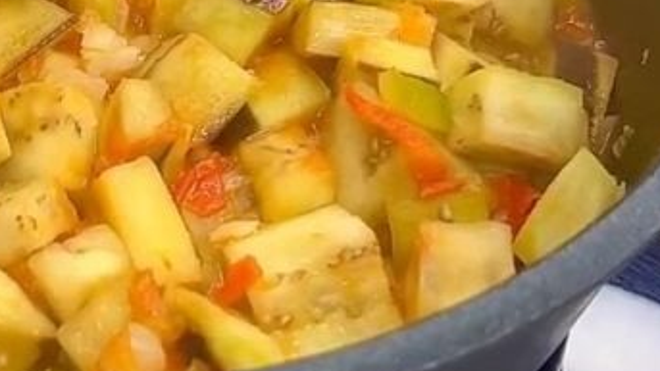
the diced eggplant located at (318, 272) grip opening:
2.0 centimeters.
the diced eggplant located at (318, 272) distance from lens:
40.3 centimeters.
